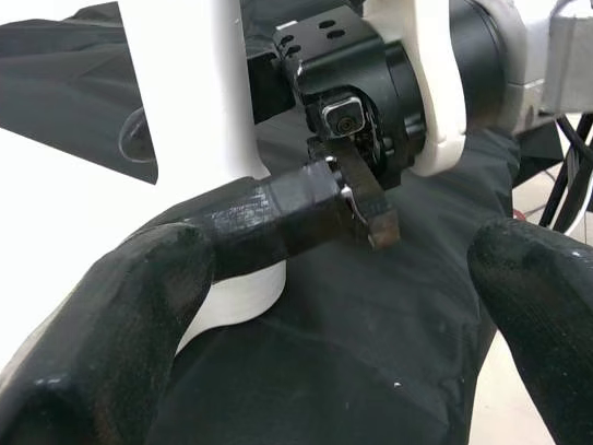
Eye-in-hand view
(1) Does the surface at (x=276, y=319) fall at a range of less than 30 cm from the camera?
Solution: Yes.
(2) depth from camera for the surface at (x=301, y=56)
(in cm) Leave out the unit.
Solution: 13.1
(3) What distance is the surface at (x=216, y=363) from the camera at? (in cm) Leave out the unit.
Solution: 19.2
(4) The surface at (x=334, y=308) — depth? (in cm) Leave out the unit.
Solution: 21.6
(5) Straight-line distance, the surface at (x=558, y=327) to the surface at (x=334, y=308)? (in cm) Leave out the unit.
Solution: 15.0
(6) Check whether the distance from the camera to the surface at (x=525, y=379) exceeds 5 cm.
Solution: Yes.
